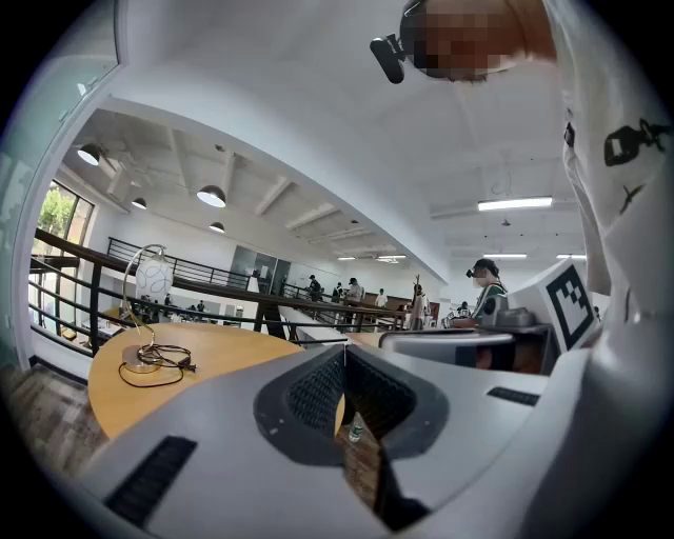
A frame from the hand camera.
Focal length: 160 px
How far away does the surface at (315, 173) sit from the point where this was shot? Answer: 150.6 centimetres.
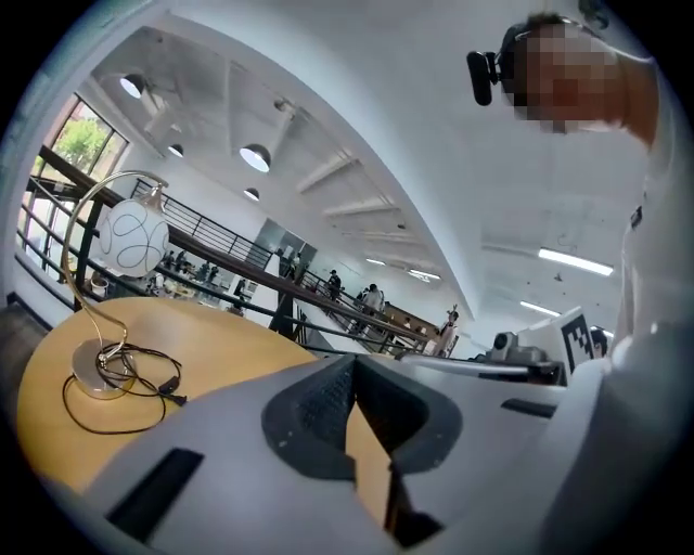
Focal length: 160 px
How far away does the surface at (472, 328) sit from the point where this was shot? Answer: 441.1 centimetres.
